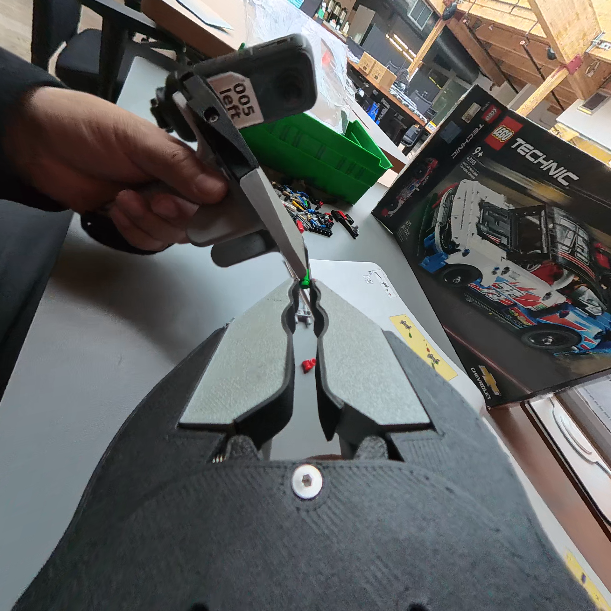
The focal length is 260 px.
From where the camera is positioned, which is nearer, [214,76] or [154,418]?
[154,418]

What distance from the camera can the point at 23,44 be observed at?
57.19 inches

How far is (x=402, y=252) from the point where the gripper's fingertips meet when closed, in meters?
0.447

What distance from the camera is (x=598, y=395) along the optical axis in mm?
338

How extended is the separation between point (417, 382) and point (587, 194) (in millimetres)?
416

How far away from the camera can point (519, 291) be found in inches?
13.81

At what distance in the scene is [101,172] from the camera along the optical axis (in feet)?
0.533

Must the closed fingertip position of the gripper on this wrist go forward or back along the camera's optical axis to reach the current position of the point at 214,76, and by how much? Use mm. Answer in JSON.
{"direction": "forward", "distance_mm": 29}

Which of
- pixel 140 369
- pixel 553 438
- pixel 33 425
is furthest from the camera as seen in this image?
pixel 553 438

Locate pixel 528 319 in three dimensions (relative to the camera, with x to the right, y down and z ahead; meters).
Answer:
(0.292, 0.019, 0.336)

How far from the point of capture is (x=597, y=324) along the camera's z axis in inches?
11.09

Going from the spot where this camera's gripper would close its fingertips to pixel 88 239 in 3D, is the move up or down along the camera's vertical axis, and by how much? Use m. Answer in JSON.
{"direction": "up", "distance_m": 0.039}

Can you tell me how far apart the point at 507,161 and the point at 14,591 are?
615mm

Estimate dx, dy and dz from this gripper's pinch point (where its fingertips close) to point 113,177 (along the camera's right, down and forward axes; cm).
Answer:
(-12.4, -6.9, 1.3)

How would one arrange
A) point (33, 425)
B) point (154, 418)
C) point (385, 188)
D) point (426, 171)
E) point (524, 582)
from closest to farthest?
point (524, 582), point (154, 418), point (33, 425), point (426, 171), point (385, 188)

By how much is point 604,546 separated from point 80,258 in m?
0.632

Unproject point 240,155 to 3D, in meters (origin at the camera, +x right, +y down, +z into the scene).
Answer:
(-0.036, -0.083, 0.142)

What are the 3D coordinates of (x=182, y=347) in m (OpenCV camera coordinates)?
(-0.094, 0.032, 0.195)

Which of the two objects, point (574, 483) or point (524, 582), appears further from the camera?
point (574, 483)

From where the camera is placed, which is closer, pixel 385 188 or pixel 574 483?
pixel 574 483

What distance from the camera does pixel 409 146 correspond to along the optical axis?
135.77 inches

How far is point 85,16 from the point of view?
5.648 ft

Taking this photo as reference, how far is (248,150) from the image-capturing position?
0.141 meters

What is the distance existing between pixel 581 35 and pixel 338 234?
7607mm

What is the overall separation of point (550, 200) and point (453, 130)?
0.702 feet

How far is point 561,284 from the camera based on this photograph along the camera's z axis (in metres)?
0.315

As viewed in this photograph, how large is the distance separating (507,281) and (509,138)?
0.225 m
